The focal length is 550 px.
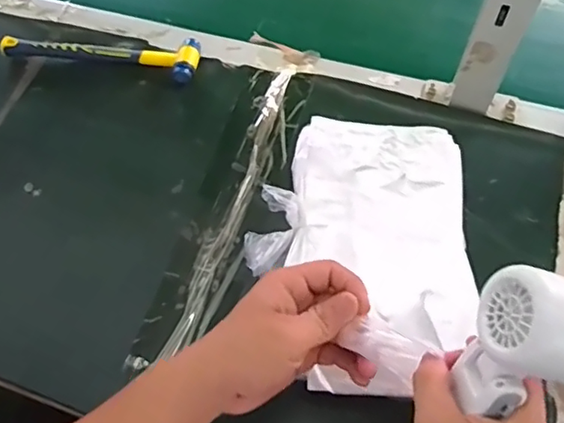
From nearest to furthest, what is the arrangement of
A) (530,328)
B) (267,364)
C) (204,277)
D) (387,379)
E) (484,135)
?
(530,328) < (267,364) < (387,379) < (204,277) < (484,135)

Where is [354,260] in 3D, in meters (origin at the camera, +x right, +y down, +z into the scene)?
(0.058, 0.038, 0.459)

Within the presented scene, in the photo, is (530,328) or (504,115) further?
(504,115)

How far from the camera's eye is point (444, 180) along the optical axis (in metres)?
0.508

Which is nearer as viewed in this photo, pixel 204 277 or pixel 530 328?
pixel 530 328

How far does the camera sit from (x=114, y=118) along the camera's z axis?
0.609 metres

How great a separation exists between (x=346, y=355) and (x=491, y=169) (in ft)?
0.938

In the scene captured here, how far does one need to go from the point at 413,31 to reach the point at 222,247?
375 millimetres

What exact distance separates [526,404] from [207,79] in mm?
461

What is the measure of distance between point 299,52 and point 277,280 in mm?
366

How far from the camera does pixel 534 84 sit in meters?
0.654

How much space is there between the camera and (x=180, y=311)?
0.516m

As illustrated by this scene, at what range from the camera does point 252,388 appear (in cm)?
36.7

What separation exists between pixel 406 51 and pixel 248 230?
307 mm

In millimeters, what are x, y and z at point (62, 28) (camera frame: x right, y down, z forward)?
(-285, -237, 683)

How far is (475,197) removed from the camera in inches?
22.03

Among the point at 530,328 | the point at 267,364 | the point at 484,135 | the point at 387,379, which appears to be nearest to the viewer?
the point at 530,328

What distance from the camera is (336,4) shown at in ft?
2.386

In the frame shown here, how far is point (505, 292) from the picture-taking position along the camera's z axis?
33.2 centimetres

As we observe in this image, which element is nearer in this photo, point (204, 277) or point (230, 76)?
point (204, 277)

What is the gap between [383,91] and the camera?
608 millimetres

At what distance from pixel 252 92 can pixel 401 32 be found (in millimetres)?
212

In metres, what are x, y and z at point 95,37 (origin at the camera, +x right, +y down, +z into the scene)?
(-0.236, -0.219, 0.669)
